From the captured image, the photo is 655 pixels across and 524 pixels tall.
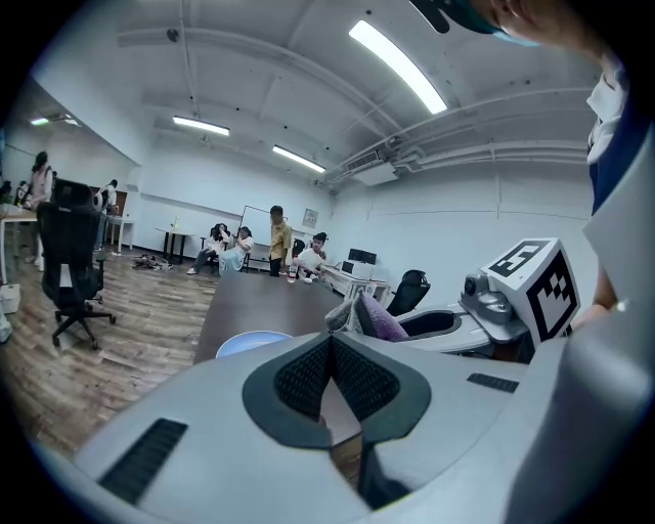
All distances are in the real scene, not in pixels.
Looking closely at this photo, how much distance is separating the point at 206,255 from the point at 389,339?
4256mm

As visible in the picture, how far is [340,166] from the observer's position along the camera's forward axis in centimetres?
398.1

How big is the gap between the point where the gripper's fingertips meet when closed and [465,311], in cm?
13.6

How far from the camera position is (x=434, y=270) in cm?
234.8

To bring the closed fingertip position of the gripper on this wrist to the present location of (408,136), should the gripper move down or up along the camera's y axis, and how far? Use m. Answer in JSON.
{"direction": "up", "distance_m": 2.376}

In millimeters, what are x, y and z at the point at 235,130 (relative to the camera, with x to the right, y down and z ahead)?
(-2296, -3201, 2871)

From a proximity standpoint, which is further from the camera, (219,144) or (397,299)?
(219,144)

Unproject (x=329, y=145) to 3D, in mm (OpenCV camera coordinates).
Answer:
(35, -2815, 3380)

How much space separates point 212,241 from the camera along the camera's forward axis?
3475 millimetres

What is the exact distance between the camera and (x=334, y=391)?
295 millimetres

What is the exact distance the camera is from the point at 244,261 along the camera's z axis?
11.173ft

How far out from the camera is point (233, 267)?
10.228ft

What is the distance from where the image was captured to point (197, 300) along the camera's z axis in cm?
183.5

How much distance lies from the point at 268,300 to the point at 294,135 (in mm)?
4012

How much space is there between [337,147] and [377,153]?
1210 mm

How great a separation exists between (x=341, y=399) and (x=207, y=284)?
3.286 meters

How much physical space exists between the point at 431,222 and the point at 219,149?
18.661 ft

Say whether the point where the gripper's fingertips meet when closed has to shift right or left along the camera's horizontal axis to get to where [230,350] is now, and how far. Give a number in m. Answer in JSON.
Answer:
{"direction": "left", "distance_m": 0.258}

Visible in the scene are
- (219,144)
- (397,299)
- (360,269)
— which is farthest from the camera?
(219,144)

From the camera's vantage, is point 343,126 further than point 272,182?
No

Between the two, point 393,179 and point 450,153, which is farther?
point 393,179

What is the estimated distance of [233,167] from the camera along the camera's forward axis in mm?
3705

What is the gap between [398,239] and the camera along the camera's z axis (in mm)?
3083

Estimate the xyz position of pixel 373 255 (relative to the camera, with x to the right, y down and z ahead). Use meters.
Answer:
(0.984, -0.058, 3.273)

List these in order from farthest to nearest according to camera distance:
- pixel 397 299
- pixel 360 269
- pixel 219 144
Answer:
pixel 219 144, pixel 360 269, pixel 397 299

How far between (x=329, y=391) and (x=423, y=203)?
343.1 cm

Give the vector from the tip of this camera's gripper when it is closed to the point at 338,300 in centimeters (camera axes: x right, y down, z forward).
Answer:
(6.5, 24.1, 93.8)
